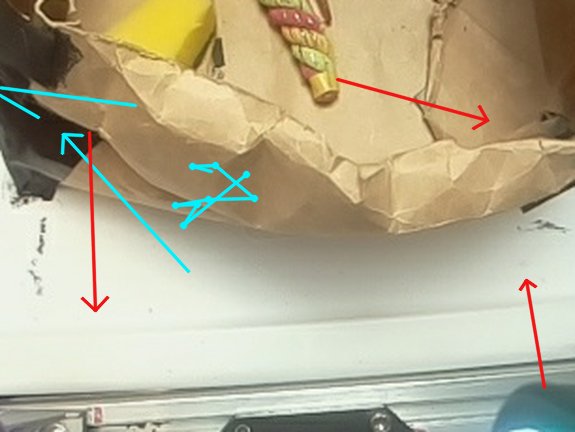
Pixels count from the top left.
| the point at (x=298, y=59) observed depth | 0.29 m |
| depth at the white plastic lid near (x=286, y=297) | 0.29 m |
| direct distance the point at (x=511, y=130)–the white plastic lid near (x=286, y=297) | 0.13 m |
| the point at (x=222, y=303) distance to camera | 0.29 m |
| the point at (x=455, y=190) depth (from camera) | 0.19 m |
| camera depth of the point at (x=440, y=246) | 0.30 m |
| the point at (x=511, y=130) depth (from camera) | 0.30 m |
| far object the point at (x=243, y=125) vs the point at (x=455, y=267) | the point at (x=455, y=267) |
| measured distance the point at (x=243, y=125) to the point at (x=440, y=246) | 0.15 m |
